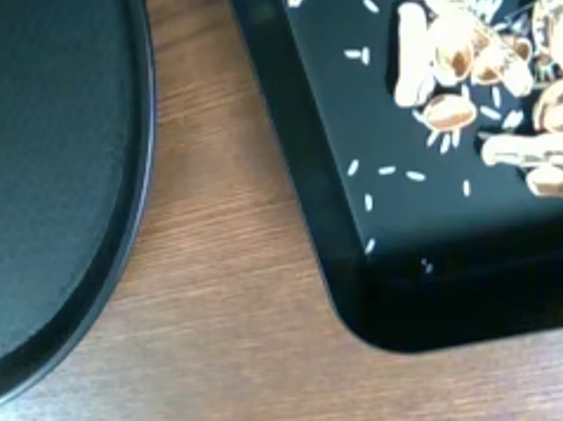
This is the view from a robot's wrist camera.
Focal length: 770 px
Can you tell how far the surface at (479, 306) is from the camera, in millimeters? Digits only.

294

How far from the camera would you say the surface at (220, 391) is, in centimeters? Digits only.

34.9

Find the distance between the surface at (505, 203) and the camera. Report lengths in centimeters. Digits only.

29.9

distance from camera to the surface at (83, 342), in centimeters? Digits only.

35.2

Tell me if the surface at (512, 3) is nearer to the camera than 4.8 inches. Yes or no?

no

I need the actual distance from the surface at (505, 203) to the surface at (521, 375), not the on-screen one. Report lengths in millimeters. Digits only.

73

